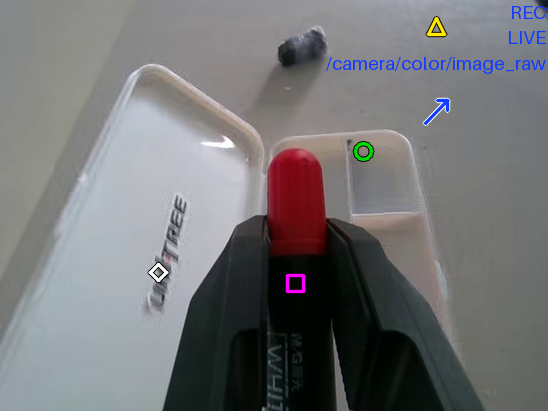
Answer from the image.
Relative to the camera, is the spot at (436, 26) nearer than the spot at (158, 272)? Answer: Nope.
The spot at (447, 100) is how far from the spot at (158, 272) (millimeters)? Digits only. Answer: 232
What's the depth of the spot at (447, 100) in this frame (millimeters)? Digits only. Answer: 249
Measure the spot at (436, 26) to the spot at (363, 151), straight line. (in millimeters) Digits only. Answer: 168
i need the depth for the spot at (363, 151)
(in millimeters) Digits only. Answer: 230
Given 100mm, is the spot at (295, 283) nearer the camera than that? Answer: Yep.
